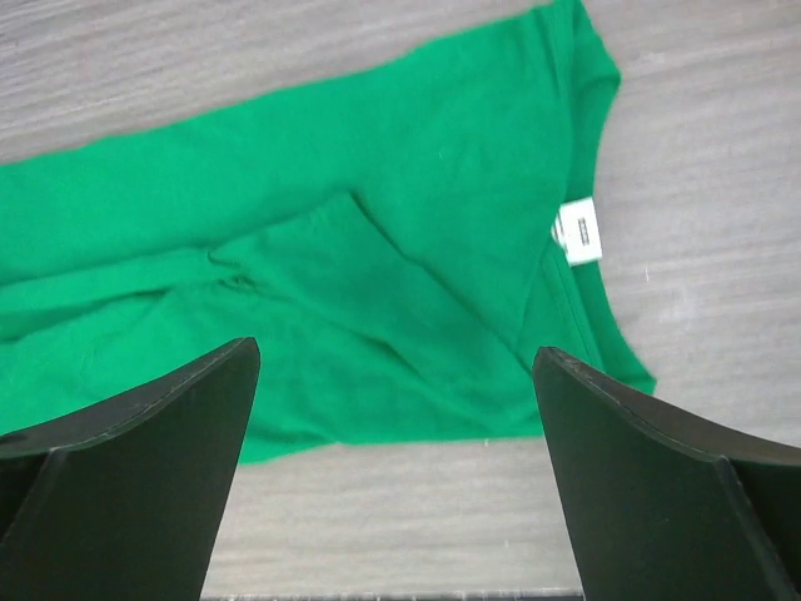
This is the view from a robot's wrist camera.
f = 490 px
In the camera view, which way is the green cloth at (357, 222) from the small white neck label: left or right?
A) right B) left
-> B)
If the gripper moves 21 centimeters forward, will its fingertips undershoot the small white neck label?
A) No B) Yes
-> A)
